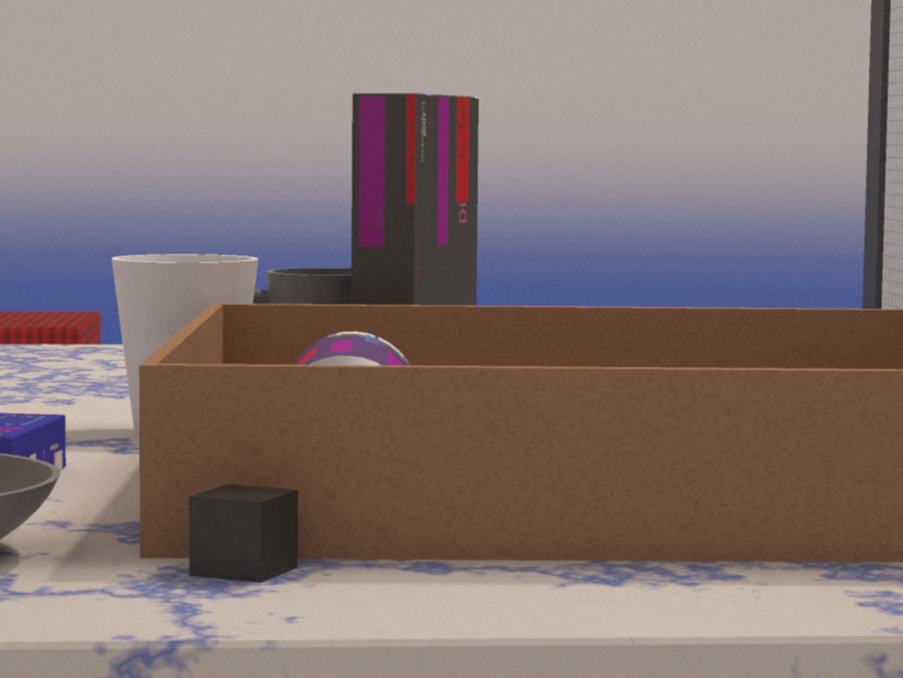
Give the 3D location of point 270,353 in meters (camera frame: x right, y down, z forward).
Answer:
(-0.095, 0.008, 1.096)

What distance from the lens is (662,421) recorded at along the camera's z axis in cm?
80.7

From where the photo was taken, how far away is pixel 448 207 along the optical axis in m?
1.17

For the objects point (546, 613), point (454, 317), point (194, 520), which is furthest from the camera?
point (454, 317)

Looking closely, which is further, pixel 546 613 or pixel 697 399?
pixel 697 399

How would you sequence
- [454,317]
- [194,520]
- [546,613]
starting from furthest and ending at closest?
[454,317] → [194,520] → [546,613]

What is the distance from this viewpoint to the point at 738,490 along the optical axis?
0.81 meters

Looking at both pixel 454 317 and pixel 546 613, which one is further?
pixel 454 317

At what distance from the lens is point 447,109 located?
1.17 metres

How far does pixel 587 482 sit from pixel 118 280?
394 mm

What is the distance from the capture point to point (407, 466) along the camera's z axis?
806mm

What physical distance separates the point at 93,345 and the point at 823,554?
3.002 ft

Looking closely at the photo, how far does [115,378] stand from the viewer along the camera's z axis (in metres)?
1.40

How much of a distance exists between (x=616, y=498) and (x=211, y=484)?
157mm

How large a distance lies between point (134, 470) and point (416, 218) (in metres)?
0.22

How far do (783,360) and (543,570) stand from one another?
34.9 centimetres

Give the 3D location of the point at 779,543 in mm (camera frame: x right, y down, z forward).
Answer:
(128, 79, 812)

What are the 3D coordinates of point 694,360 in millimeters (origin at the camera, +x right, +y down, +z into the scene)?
(128, 11, 1101)

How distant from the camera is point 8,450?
0.94 metres

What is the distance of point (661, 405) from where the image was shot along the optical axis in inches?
31.74

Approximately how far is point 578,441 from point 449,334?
0.30m

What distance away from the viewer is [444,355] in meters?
1.10
